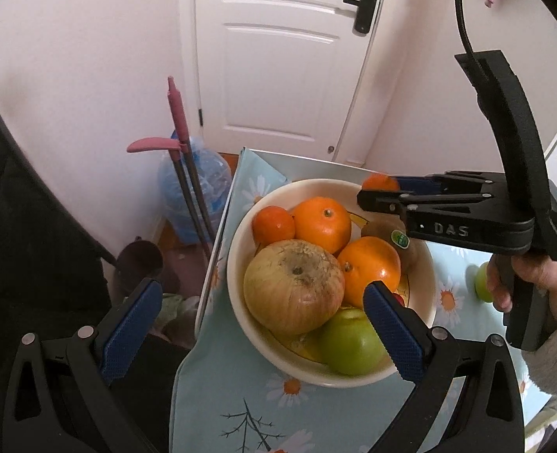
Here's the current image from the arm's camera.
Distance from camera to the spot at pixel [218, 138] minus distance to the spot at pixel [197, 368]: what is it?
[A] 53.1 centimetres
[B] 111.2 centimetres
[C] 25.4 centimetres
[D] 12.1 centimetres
B
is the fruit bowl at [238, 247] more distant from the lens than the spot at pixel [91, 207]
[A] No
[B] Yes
A
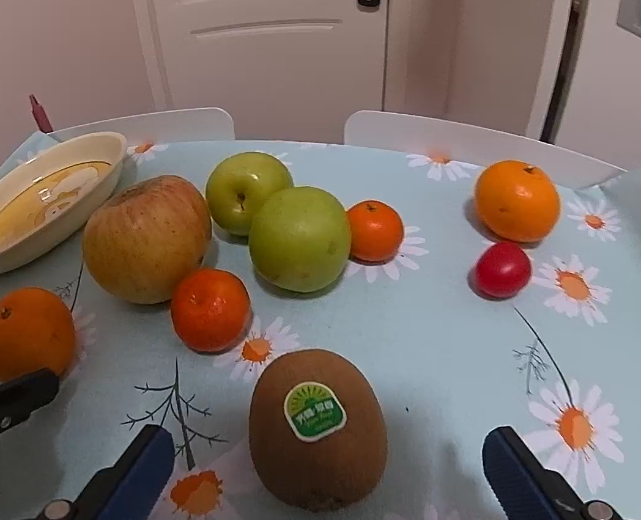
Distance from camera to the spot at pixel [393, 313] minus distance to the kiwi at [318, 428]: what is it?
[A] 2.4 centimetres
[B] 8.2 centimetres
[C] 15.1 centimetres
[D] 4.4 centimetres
B
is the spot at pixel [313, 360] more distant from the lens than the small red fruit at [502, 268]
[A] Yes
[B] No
B
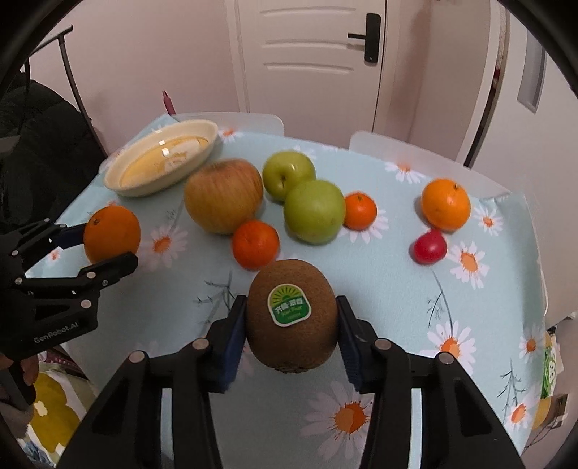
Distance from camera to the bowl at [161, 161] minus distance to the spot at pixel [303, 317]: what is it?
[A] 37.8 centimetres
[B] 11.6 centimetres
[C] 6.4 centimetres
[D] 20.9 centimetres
D
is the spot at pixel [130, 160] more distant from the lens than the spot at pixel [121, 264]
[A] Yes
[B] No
A
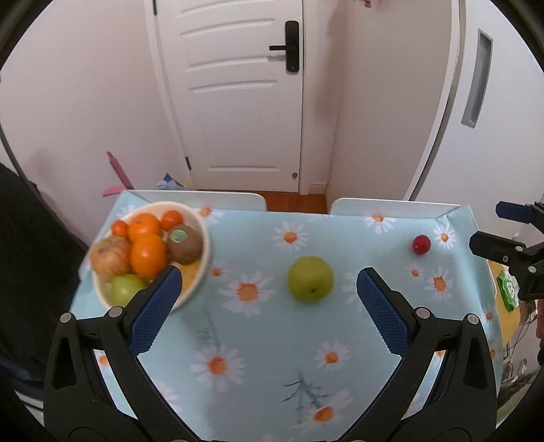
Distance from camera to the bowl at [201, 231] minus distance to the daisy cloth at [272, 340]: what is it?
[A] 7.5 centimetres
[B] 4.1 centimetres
A
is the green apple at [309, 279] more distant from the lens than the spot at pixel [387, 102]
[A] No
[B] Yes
A
